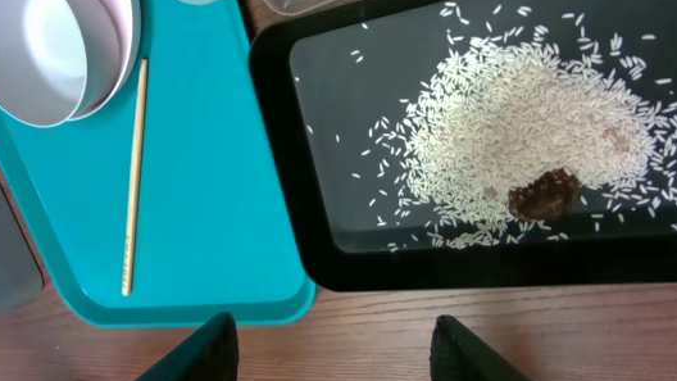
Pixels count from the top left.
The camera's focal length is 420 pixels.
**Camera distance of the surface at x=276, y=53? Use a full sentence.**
By my estimate, the surface at x=276, y=53 is 27.8 cm from the camera.

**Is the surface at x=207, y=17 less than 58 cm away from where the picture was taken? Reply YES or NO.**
YES

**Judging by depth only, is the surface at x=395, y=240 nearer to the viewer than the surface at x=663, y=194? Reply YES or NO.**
NO

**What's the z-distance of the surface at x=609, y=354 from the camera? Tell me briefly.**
The camera depth at the surface at x=609, y=354 is 29.6 cm.

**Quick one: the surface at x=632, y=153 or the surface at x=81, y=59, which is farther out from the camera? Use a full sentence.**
Between the surface at x=81, y=59 and the surface at x=632, y=153, the more distant from the lens is the surface at x=81, y=59.

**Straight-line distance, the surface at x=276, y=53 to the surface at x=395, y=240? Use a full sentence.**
The surface at x=276, y=53 and the surface at x=395, y=240 are 16.0 cm apart.

